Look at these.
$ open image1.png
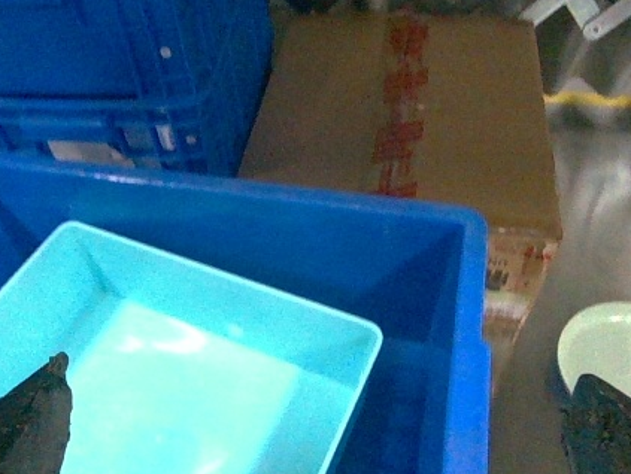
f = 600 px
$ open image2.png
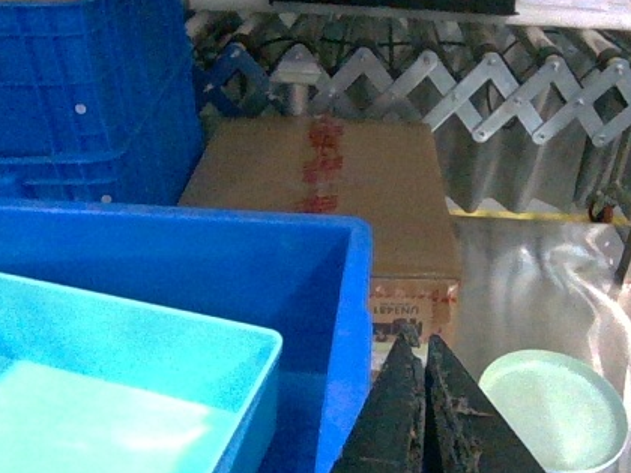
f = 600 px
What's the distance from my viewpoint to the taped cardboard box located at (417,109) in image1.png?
82.4 centimeters
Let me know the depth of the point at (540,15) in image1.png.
97.0 centimeters
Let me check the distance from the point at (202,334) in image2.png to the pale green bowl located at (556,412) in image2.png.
51.0 centimeters
